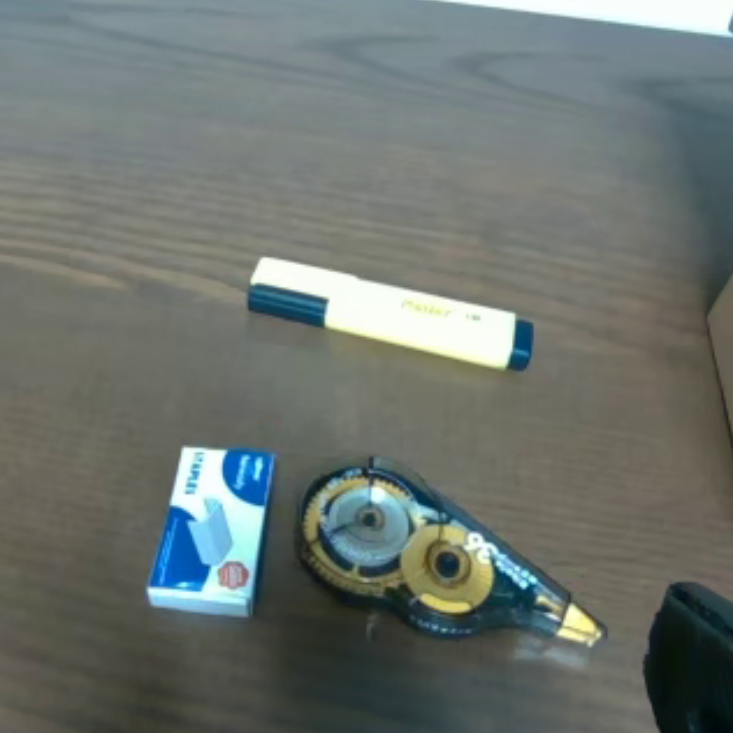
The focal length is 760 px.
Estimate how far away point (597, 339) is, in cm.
31.9
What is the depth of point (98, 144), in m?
0.395
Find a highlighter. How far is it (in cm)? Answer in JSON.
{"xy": [309, 295], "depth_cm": 30.8}
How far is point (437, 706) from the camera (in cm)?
21.3
